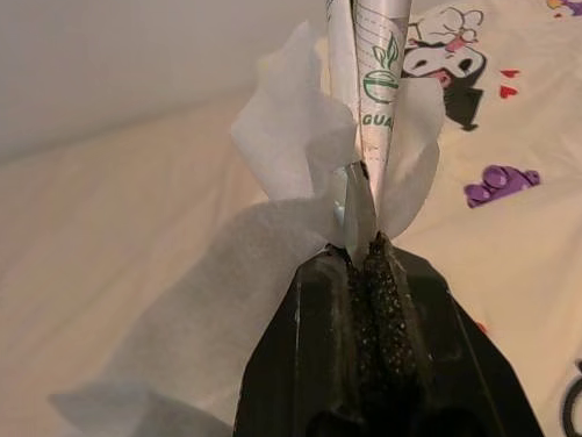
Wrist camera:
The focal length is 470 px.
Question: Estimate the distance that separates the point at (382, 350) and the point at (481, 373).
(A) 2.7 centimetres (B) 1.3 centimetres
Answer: B

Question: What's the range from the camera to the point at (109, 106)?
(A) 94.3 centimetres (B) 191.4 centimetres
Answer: A

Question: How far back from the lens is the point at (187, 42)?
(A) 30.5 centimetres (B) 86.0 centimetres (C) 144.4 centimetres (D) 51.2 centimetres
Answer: B

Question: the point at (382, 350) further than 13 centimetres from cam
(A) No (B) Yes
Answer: A

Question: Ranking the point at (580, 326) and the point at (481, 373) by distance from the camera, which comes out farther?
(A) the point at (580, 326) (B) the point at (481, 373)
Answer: A

